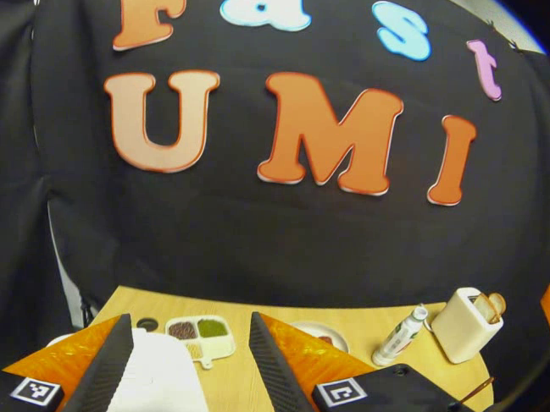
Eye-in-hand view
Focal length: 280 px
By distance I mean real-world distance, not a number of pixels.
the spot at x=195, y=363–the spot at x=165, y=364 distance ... 15.3 centimeters
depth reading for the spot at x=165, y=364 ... 32.7 centimeters
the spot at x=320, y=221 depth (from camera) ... 72.2 centimeters
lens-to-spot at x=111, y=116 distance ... 64.3 centimeters
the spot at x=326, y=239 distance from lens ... 74.1 centimeters
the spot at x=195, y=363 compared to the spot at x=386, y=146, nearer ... The spot at x=195, y=363
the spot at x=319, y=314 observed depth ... 70.3 centimeters
